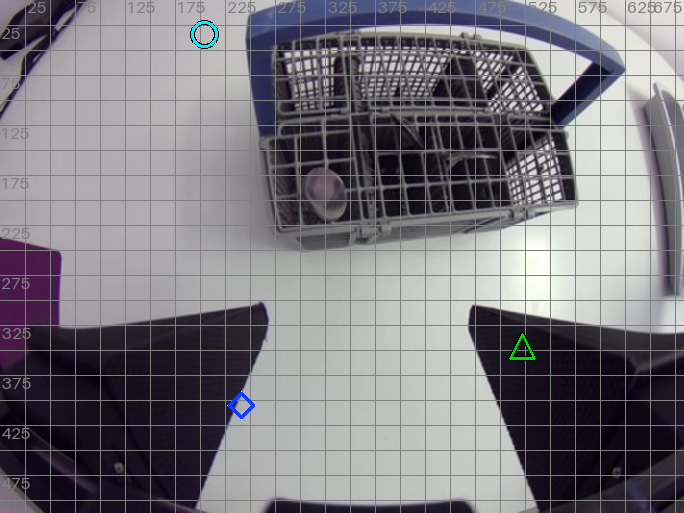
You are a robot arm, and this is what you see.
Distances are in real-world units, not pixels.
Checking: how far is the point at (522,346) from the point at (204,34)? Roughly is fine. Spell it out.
four hundred fifty-nine millimetres
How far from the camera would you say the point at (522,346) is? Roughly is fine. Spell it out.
seventy-two millimetres
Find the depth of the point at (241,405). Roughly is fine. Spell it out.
two hundred eighty-seven millimetres
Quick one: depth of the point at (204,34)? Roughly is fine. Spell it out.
three hundred twenty-one millimetres
